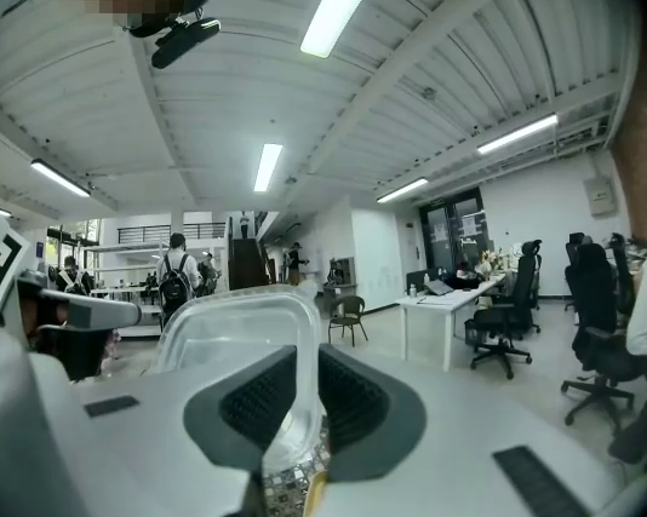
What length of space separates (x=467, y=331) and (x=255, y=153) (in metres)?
3.666

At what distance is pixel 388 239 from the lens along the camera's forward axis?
4353 mm

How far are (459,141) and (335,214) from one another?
9.981ft

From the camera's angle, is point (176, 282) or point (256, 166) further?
point (256, 166)

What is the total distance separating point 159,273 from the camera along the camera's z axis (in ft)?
5.189

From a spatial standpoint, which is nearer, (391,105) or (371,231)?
(391,105)

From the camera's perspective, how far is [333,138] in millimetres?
2026

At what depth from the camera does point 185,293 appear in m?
1.513

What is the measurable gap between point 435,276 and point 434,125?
6.626 feet

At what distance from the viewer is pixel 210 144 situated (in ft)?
6.109

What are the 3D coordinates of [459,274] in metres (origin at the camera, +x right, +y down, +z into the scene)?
(1.847, 0.218, 2.191)

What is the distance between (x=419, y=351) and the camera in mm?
1999

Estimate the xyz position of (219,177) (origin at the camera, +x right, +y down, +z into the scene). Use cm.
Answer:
(-176.9, -140.9, 268.8)

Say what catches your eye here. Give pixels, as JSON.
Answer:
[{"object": "clear plastic container", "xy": [230, 323]}]

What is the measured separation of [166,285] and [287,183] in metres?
2.104

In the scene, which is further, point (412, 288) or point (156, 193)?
point (156, 193)

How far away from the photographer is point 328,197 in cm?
429.6

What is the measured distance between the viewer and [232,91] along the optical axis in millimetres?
1214
